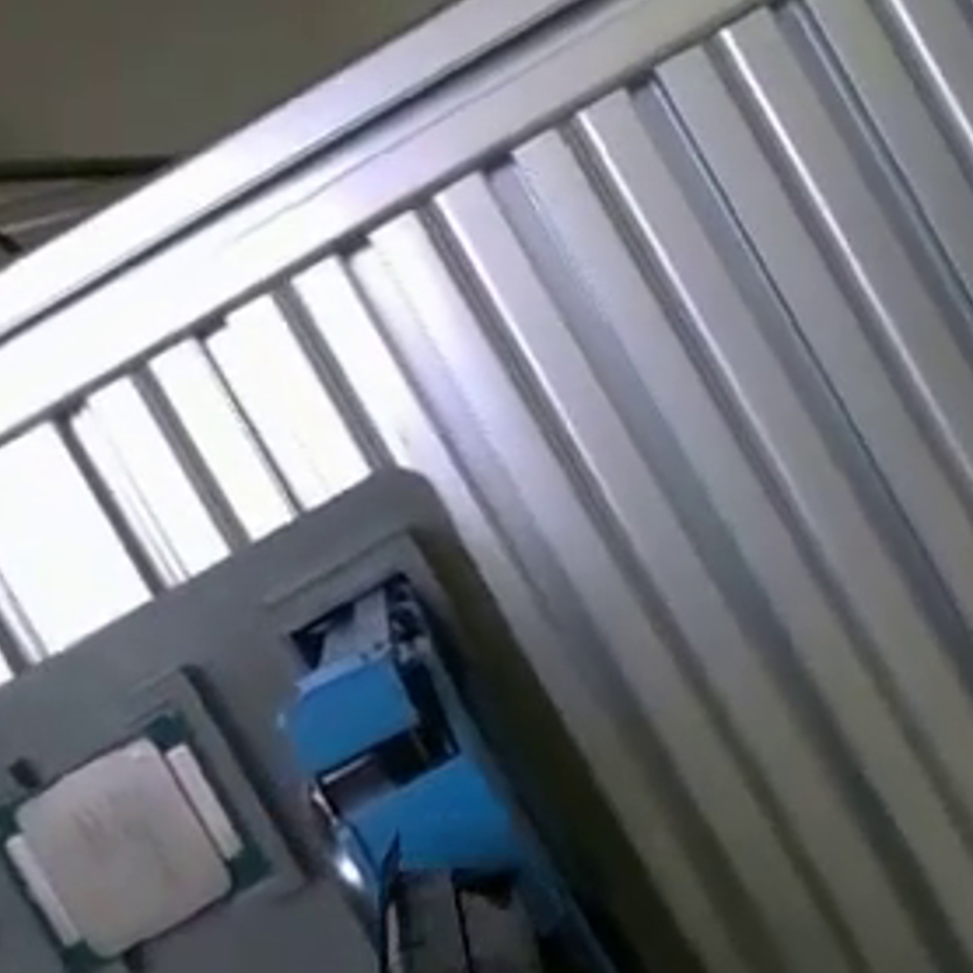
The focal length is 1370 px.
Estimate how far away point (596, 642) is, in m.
0.335
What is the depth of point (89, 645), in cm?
32.9
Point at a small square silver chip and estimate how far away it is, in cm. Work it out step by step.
Pixel: (124, 820)
Edge pixels: (36, 898), (216, 798)
Size in pixels = sqrt((216 - 36)^2 + (898 - 798)^2) = 206 px
Real size: about 4.8 cm
Depth = focal length * real size / size in pixels = 1370 * 4.8 / 206 = 31.9 cm
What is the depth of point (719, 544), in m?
0.335
